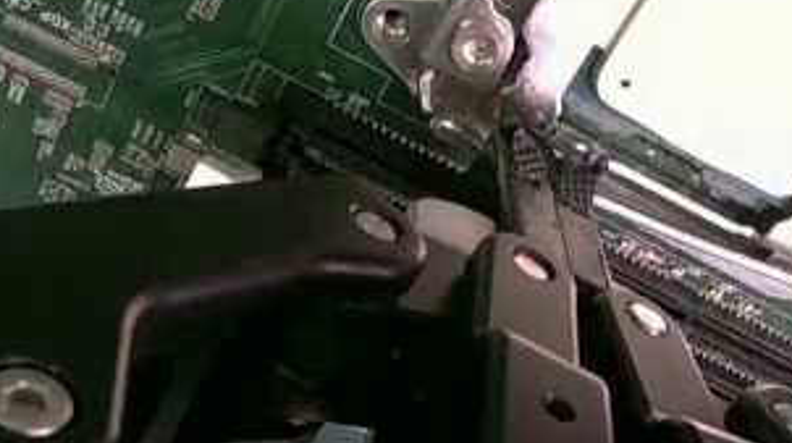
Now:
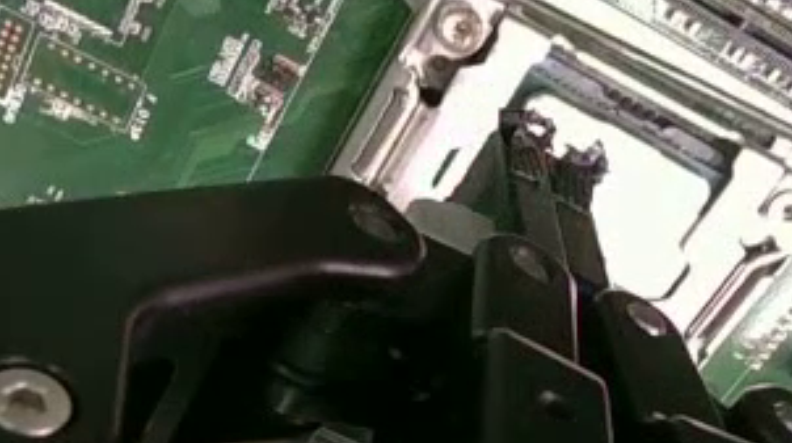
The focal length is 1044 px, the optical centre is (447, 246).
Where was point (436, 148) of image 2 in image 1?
out of view
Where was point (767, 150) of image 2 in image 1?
out of view
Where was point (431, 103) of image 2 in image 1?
out of view
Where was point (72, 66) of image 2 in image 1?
out of view
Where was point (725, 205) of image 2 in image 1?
out of view
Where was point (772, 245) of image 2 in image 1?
out of view
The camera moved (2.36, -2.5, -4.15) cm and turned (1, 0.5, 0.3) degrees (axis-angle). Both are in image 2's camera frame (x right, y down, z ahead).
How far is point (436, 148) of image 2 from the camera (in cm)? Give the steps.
Match in image 1: out of view, so can't triangulate
Estimated depth ≈ 18.3 cm
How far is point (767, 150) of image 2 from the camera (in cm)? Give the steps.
Match in image 1: out of view, so can't triangulate
Estimated depth ≈ 18.7 cm
